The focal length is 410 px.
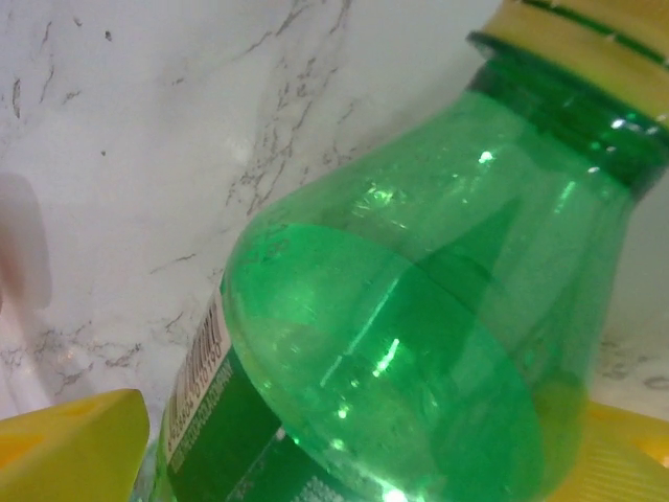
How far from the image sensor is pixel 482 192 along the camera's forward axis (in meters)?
0.08

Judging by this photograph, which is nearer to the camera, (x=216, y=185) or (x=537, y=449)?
(x=537, y=449)

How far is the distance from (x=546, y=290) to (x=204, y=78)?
10.1 cm

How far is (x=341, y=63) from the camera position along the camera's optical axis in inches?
3.74

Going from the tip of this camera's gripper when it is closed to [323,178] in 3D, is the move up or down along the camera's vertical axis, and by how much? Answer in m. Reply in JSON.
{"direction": "up", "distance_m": 0.055}

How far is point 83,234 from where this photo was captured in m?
0.16

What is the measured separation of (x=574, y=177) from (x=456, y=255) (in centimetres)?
2.5

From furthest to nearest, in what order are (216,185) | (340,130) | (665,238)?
1. (216,185)
2. (340,130)
3. (665,238)

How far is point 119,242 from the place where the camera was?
0.15 metres

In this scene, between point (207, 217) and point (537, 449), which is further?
point (207, 217)

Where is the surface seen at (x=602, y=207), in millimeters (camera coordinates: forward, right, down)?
(75, 50, -9)

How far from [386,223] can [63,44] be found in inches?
5.13

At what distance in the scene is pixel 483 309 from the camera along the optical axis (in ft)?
0.26

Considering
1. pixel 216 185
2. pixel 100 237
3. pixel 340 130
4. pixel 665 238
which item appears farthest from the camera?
pixel 100 237

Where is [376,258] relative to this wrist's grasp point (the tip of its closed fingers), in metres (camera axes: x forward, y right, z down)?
(-0.012, 0.008, -0.035)

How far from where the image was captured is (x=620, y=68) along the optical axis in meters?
0.07

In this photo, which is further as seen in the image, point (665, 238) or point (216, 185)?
point (216, 185)

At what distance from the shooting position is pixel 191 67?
0.12m

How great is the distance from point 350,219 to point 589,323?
0.175 feet

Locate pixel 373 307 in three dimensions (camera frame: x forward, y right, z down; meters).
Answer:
(0.075, 0.007, 0.010)

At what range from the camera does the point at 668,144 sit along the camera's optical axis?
0.227 ft

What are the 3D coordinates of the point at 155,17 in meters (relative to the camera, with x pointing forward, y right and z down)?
(0.116, -0.051, -0.068)

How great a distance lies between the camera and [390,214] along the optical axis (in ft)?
0.29

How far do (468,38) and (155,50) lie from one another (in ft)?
0.29

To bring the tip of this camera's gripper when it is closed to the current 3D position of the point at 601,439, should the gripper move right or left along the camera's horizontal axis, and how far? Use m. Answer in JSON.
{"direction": "right", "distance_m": 0.045}

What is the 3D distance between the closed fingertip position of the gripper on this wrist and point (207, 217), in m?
0.07
